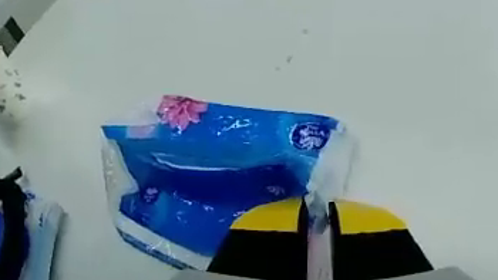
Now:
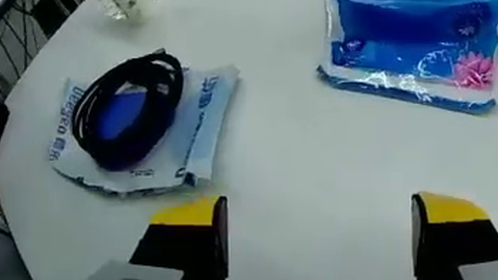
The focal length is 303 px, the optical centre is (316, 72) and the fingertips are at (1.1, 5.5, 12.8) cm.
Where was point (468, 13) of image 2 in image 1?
[269, 171]
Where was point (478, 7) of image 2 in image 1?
[276, 169]
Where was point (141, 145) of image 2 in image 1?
[12, 270]
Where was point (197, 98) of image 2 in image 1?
[39, 230]
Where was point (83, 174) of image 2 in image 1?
out of view
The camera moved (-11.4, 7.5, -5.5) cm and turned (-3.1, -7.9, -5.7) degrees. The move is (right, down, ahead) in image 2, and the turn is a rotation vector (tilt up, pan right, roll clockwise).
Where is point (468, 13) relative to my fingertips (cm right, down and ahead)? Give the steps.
Match in image 1: (269, 171)
Lens distortion: too large to triangulate
Depth by eye: about 18.5 cm
Right of the camera: about 10.4 cm
Down from the camera: about -4.0 cm
From the fingertips = (right, down, depth) - fingertips = (10.4, -4.0, 18.5) - (1.1, 5.5, 12.8) = (9.3, -9.5, 5.7) cm
If I closed now, would that point be between the fingertips? no
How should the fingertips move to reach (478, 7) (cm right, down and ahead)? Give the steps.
Match in image 1: (276, 169)
Lens distortion: too large to triangulate
Depth by eye: about 17.9 cm
Right of the camera: about 10.9 cm
Down from the camera: about -4.3 cm
From the fingertips = (right, down, depth) - fingertips = (10.9, -4.3, 17.9) - (1.1, 5.5, 12.8) = (9.8, -9.8, 5.1) cm
If I closed now, would that point be between the fingertips? no
